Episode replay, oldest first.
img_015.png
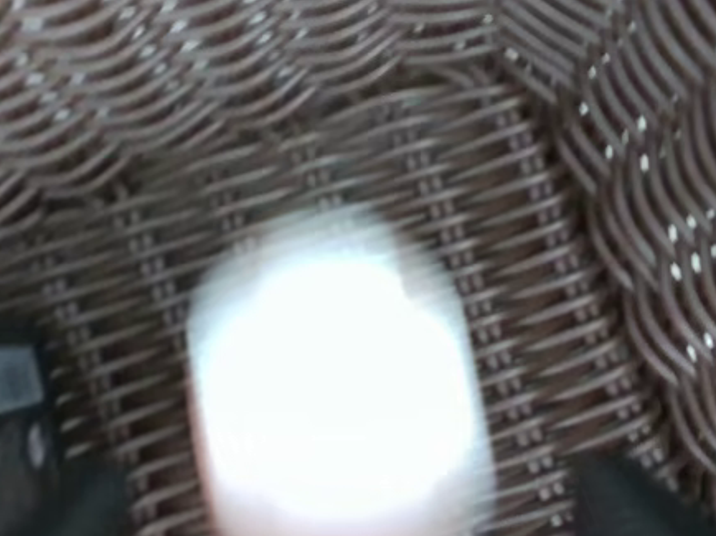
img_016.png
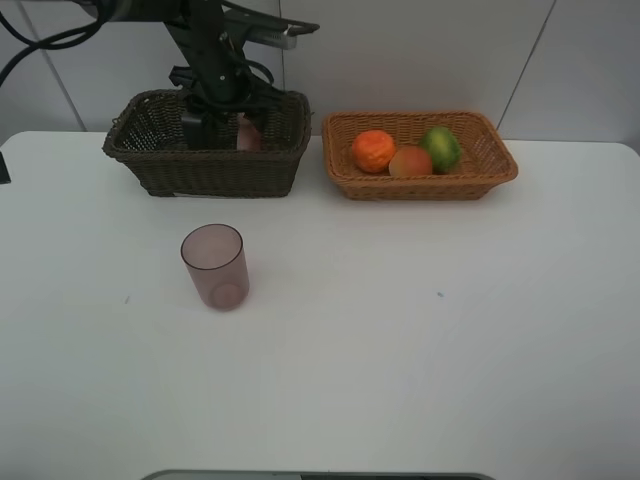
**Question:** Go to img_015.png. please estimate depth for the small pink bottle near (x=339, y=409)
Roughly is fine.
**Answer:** 214 mm.

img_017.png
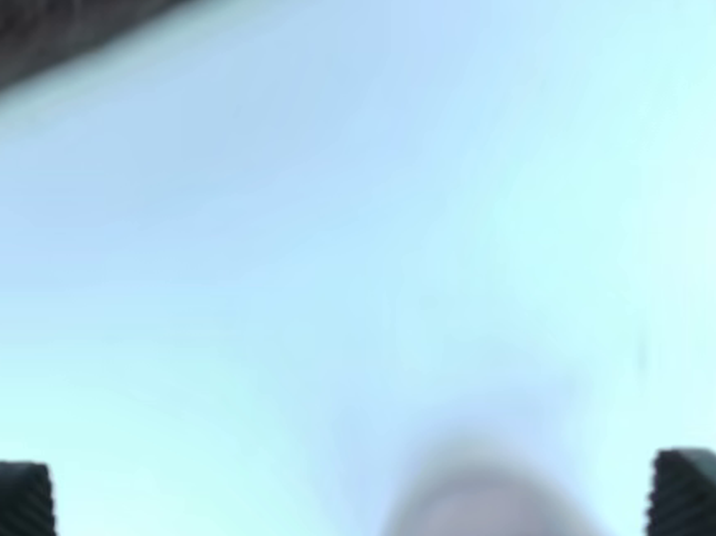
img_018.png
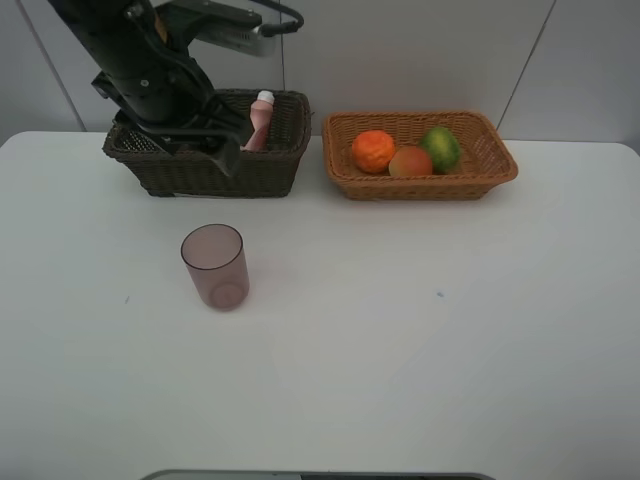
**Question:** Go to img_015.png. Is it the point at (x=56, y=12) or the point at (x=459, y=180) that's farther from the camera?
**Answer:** The point at (x=459, y=180).

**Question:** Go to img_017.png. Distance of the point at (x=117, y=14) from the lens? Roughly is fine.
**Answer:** 274 mm.

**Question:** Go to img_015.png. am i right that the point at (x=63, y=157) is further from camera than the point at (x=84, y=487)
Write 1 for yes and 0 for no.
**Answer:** 1

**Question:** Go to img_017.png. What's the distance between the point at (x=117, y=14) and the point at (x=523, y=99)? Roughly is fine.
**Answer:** 115 mm.

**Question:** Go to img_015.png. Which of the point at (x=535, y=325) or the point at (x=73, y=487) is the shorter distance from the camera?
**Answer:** The point at (x=73, y=487).

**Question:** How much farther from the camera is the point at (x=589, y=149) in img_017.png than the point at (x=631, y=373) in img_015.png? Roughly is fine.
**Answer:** 69 mm.

